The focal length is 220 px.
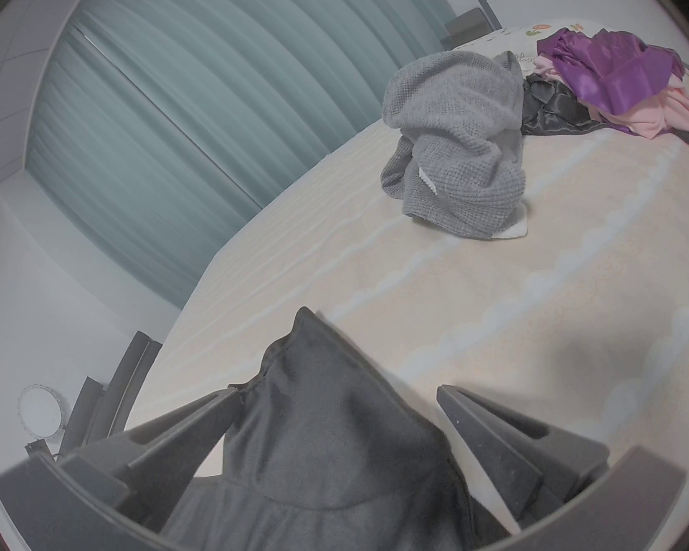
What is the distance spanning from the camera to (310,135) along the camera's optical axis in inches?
43.18

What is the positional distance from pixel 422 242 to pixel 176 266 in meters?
2.191

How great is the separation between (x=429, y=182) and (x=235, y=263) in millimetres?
620

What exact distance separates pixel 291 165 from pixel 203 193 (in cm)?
65.1

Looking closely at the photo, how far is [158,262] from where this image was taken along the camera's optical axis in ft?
5.263

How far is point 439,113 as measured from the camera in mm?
146

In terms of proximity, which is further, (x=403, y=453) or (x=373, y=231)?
(x=373, y=231)

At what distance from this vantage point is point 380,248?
221mm

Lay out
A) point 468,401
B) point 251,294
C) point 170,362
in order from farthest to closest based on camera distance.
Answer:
1. point 170,362
2. point 251,294
3. point 468,401

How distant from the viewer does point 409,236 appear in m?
0.205

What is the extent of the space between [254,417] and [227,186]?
57.81 inches

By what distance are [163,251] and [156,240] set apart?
0.120 metres

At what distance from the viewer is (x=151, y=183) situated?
112.9 cm

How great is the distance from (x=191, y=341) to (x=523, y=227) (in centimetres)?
62.2

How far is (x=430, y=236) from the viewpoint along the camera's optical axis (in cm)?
18.7

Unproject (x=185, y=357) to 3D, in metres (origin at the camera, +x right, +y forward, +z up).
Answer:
(-0.364, 0.401, -0.185)

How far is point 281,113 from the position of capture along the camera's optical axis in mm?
997

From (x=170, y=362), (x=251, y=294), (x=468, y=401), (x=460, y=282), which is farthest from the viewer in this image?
(x=170, y=362)

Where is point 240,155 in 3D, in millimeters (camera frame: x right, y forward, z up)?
(-614, 1122, 725)

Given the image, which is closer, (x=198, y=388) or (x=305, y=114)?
(x=198, y=388)

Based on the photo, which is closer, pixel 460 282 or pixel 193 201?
pixel 460 282

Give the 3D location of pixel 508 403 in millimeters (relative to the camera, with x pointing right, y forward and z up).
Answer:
(80, 79, -60)

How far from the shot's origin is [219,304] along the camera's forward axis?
45.8 centimetres
